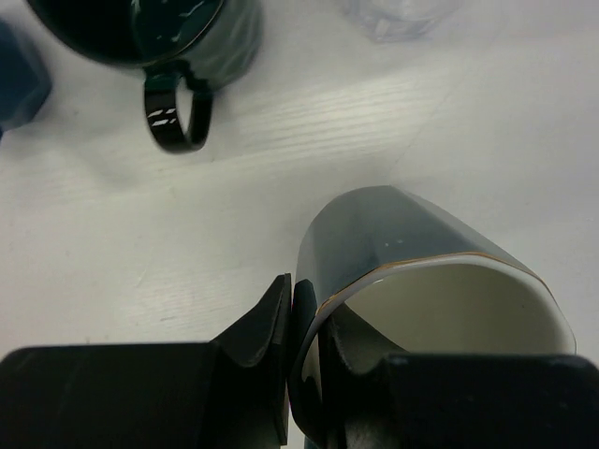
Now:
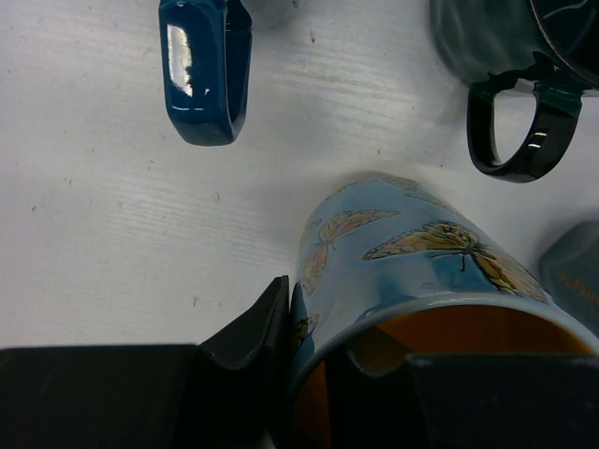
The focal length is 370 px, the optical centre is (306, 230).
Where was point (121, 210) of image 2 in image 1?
[5, 287]
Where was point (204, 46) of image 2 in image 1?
moved
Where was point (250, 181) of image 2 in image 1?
[83, 230]
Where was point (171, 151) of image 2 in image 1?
[21, 230]
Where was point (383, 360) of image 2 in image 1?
on the gripper
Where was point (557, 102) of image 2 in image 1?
[158, 81]
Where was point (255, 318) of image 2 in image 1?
on the gripper
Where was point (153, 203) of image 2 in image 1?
[25, 274]
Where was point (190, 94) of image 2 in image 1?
moved
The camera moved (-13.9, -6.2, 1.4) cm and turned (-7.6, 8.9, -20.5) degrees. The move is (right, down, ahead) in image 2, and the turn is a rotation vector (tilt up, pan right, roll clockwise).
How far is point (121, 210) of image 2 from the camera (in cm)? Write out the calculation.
In image 1: (5, 287)
Lens distortion: small
Corrected for the turn = (5, 287) rotated by (7.6, -8.9, 20.5) degrees = (-100, 105)
Shift in x = -100 - 121 = -221 px
Pixels from centre = -100 - 306 = -406 px
Depth = (focal length * move right - pixels from centre * move ahead) / shift = (370 * (-13.9) - (-406) * 1.4) / (-221) = (-5143 - (-568.4)) / (-221) = -4574.6 / (-221) = 20.7 cm
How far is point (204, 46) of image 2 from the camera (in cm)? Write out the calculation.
In image 1: it moved, so can't triangulate
Depth by eye ~ 8.7 cm
